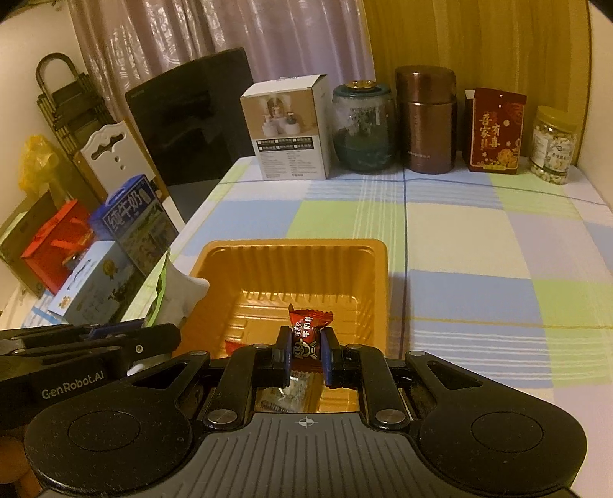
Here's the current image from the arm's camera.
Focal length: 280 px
Find the depth of the point at (271, 319).
[1] 581 mm
[2] 326 mm
[2]
Find the depth of the point at (253, 202).
[1] 2824 mm
[2] 509 mm
[3] 901 mm
[4] 1595 mm
[2]
Find the depth of the point at (347, 53).
[1] 1043 mm
[2] 1955 mm
[1]
Find the depth of the point at (372, 386).
[1] 146 mm
[2] 69 mm
[2]
Find the depth of the point at (292, 204).
[1] 482 mm
[2] 866 mm
[1]
Find the depth of the point at (186, 81).
[1] 275 mm
[2] 860 mm
[3] 588 mm
[4] 402 mm
[3]
I'm checking: the point at (294, 209) further than 900 mm from the camera?
[1] Yes
[2] No
[2]
Please determine how far apart the point at (372, 386) and the point at (294, 209) are.
[1] 267 mm
[2] 423 mm
[2]
